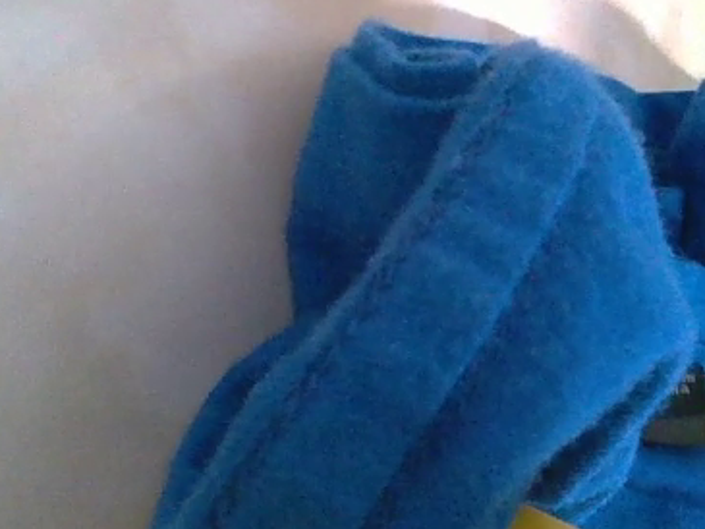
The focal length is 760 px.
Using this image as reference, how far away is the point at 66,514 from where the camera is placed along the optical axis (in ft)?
0.244

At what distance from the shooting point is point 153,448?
0.081 meters

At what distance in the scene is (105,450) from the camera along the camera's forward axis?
77 millimetres

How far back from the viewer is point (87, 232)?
0.250ft

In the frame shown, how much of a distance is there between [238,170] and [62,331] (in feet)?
0.086

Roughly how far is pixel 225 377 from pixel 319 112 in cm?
3.2

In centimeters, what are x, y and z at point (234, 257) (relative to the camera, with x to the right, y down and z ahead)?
(-1.3, -0.1, 8.8)

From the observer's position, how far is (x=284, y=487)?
56 millimetres

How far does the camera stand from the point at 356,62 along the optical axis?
8.8 centimetres

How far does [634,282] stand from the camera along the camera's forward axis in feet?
0.195

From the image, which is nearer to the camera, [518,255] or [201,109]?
[518,255]

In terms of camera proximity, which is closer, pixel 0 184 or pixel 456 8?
pixel 0 184

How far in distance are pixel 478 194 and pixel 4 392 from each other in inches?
1.79

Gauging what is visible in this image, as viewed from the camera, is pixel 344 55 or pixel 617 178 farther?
pixel 344 55

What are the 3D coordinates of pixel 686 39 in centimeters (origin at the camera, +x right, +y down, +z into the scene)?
(8.6, -5.8, 18.7)

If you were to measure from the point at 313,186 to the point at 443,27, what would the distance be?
43 mm

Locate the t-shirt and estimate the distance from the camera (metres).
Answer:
[476,288], 0.057 metres

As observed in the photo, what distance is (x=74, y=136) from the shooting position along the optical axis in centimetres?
7.5
